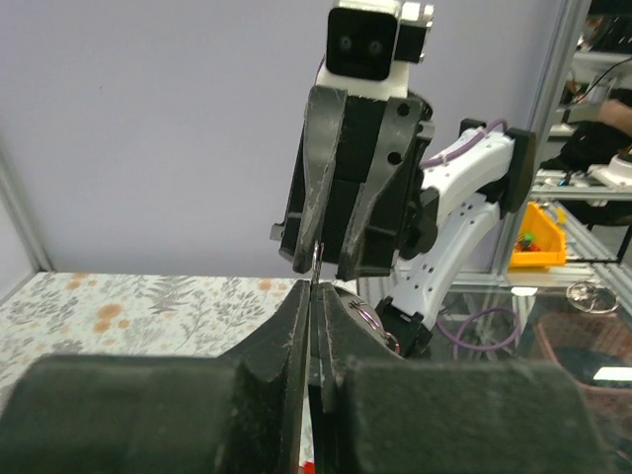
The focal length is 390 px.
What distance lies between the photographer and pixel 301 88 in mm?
675

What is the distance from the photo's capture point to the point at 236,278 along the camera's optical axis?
0.821 metres

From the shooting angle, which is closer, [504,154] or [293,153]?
[504,154]

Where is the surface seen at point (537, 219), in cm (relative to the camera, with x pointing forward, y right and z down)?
(89.4, 51.5, -5.3)

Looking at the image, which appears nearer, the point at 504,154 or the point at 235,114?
the point at 504,154

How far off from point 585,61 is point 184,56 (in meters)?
0.796

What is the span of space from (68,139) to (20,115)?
0.090 metres

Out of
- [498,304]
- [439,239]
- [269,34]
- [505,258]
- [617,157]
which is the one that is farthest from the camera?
[617,157]

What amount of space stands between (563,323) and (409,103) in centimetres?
67.1

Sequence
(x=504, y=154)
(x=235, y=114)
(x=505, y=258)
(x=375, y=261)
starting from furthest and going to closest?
(x=505, y=258), (x=235, y=114), (x=504, y=154), (x=375, y=261)

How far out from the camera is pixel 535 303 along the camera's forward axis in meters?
0.747

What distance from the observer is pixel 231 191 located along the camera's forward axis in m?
0.782

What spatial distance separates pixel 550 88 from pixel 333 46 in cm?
57.3

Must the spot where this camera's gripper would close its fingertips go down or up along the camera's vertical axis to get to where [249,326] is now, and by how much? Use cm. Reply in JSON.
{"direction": "down", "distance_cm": 13.5}

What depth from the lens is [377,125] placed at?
0.222m

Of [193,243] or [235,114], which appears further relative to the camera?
[193,243]

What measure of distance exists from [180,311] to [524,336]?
0.633 meters

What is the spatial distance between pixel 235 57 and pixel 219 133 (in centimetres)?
13.8

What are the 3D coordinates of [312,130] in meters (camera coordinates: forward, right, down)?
(0.209, -0.003, -0.060)

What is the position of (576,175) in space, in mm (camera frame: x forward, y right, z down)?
(1254, 851, -221)

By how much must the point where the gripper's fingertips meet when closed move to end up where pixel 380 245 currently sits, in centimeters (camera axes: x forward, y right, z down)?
(6.8, 3.9, -1.7)

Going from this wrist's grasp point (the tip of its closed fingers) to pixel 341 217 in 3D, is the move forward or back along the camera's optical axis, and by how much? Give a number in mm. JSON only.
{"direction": "forward", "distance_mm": 79}

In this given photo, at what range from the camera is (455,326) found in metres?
0.700

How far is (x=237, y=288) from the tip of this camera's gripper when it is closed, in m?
0.666

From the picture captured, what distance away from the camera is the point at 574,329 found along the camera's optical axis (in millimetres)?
686

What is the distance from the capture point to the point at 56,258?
2.915 feet

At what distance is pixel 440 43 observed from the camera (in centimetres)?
62.9
